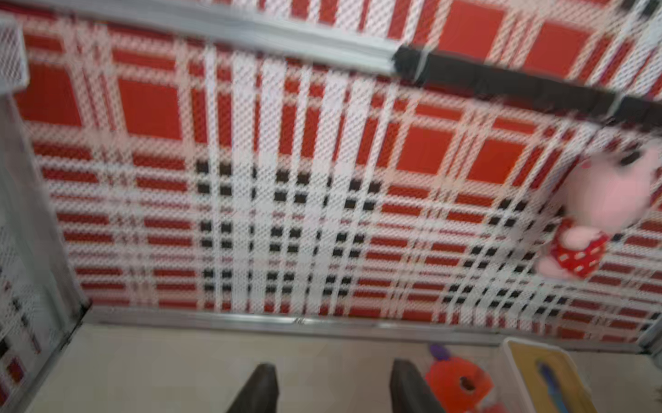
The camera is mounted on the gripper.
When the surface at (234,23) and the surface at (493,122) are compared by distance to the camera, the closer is the surface at (234,23).
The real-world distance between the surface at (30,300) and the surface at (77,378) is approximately 131 mm.
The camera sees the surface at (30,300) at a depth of 458 mm.
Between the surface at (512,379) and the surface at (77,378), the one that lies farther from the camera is the surface at (512,379).
